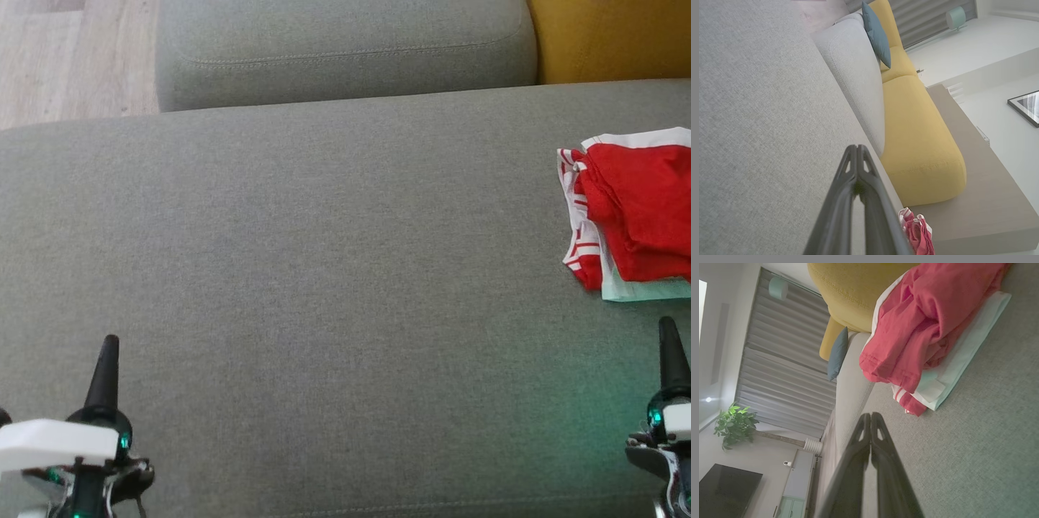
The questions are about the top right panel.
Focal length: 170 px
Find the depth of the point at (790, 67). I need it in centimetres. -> That's 24.5 centimetres.
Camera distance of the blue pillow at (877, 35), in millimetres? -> I'd say 1606 millimetres.
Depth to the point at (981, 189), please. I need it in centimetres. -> It's roughly 91.3 centimetres from the lens.
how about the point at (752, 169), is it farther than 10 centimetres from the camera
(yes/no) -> Yes.
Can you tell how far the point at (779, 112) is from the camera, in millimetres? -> Approximately 197 millimetres.
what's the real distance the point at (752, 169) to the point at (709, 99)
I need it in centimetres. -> ~6.8 centimetres
